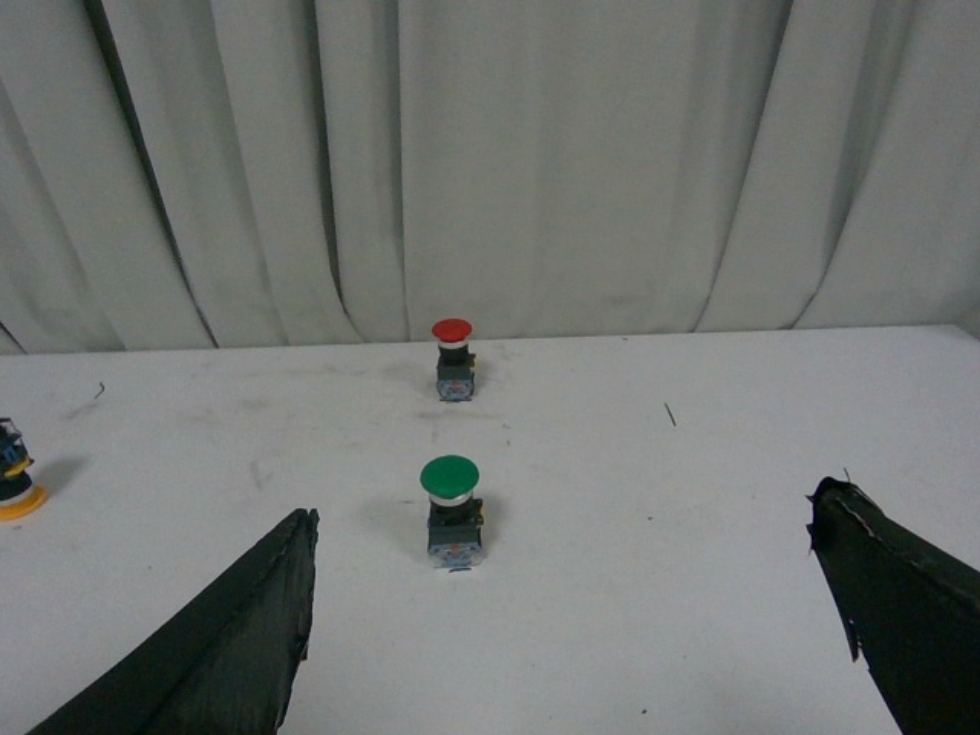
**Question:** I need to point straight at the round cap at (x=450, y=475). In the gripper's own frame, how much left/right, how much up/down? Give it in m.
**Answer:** 0.035 metres left, then 0.185 metres down

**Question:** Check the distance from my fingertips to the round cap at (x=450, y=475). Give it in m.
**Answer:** 0.300 metres

